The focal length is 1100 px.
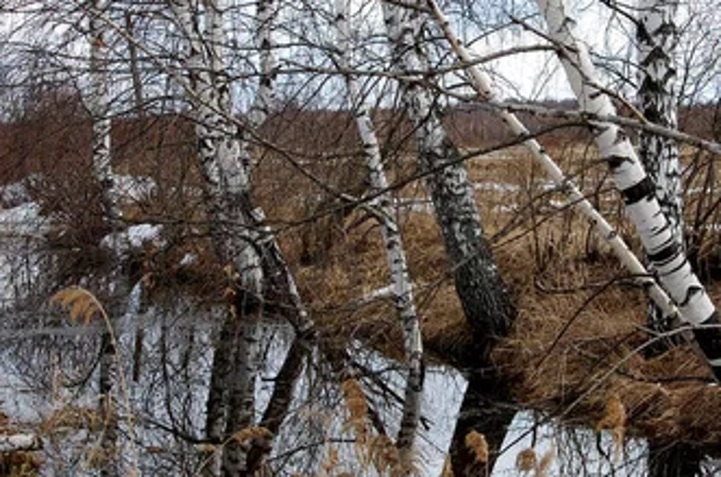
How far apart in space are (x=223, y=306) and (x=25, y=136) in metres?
3.06

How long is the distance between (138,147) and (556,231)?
3.59 metres

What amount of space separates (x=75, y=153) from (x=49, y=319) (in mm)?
1932

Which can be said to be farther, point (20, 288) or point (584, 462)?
point (20, 288)

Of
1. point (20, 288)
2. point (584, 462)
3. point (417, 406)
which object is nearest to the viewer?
point (584, 462)

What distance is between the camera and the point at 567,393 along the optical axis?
7050 mm

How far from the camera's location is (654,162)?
6.46 meters

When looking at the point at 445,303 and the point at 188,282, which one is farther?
the point at 188,282

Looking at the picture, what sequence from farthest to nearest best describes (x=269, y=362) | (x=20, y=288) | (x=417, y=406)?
(x=20, y=288)
(x=269, y=362)
(x=417, y=406)

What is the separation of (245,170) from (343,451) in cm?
405

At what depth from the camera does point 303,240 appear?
39.1 feet

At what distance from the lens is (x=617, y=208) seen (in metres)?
8.27

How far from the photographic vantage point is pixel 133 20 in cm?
814

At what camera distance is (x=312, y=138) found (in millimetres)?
7668

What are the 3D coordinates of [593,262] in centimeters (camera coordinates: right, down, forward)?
(195, 20, 909)

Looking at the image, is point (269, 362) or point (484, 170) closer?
point (269, 362)

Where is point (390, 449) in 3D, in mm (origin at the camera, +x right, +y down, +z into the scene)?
(109, 739, 3880)

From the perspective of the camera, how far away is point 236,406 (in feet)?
24.4

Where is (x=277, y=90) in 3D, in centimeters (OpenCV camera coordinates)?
(-70, -126, 938)

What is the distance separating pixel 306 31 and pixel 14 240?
9825 mm

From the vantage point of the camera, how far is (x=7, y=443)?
6025mm

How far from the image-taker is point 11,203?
1741 cm

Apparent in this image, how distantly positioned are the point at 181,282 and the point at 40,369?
15.2 feet
